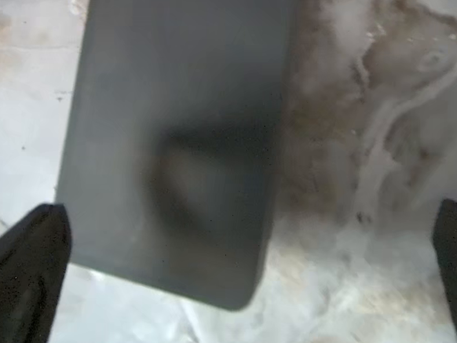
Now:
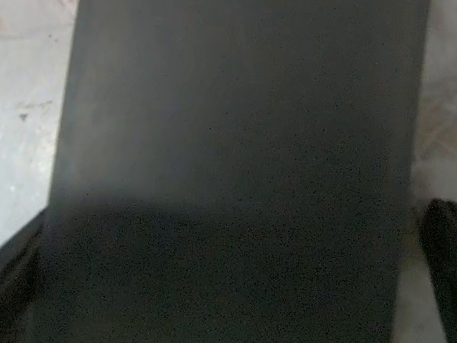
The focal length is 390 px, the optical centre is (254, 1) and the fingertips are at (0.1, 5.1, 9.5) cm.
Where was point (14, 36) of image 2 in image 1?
[56, 46]
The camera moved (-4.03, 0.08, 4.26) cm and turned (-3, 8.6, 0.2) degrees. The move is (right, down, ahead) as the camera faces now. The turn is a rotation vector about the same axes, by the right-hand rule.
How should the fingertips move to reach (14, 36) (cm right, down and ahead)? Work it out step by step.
In image 1: (56, 46)
Lens distortion: small
Corrected for the turn = (56, 46) rotated by (3, -8.6, -0.2) degrees = (-23, 30)
Shift in x = -23 - 14 = -37 px
Pixels from centre = -23 - 254 = -277 px
Depth = (focal length * move right - pixels from centre * move ahead) / shift = (390 * (-4.03) - (-277) * 4.26) / (-37) = (-1571.7 - (-1180.02)) / (-37) = -391.68 / (-37) = 10.6 cm
Right of the camera = (x - centre x) * depth / focal length = (14 - 254) * 10.6 / 390 = -6.5 cm
Down from the camera = (y - centre y) * depth / focal length = (36 - 1) * 10.6 / 390 = 1.0 cm
From the fingertips = (right, down, depth) - fingertips = (-6.5, 1.0, 10.6) - (0.1, 5.1, 9.5) = (-6.6, -4.1, 1.1) cm
Between the fingers? no
